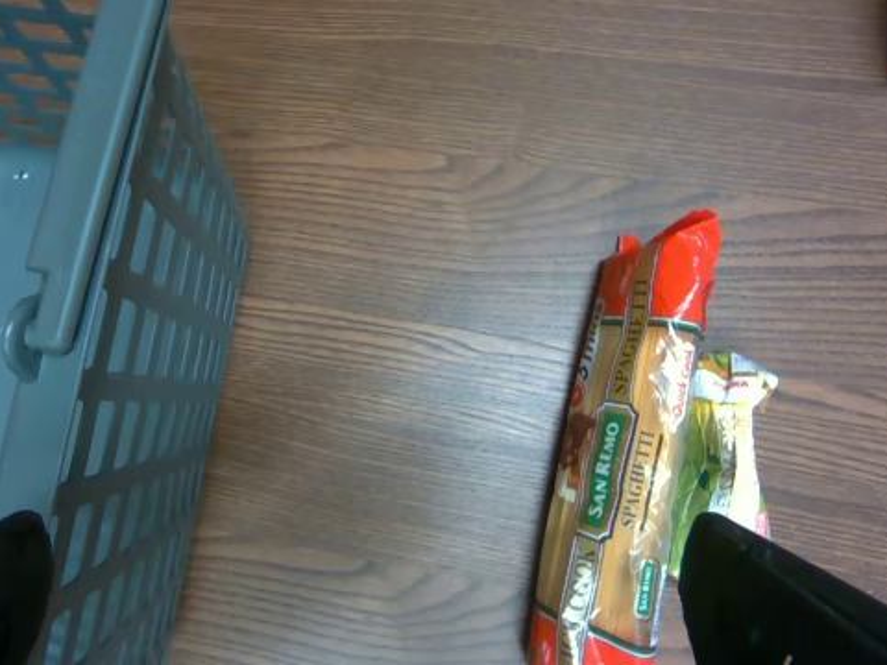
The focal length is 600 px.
[INFO] the green packet horizontal side vs hand: right
[INFO] the grey basket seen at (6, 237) fingertip range: 17.6 inches
[INFO] the green packet depth (from camera): 13.5 inches
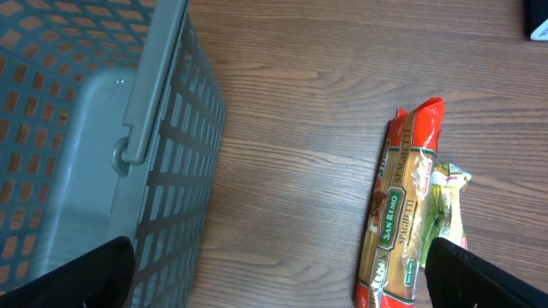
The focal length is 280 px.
[INFO] the green packet horizontal side vs hand: right
[INFO] the grey basket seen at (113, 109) fingertip range: 17.6 inches
[INFO] the green packet depth (from camera): 13.6 inches
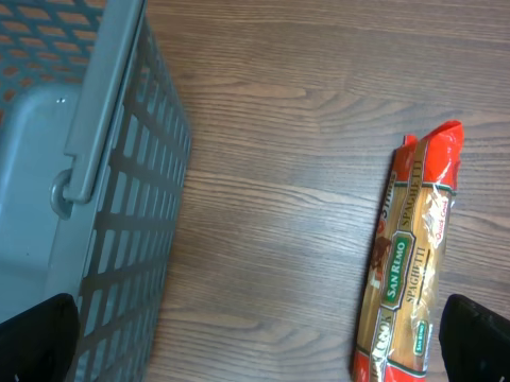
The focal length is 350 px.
[INFO] the grey basket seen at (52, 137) horizontal side vs hand: left
[INFO] the grey basket depth (from camera): 17.5 inches
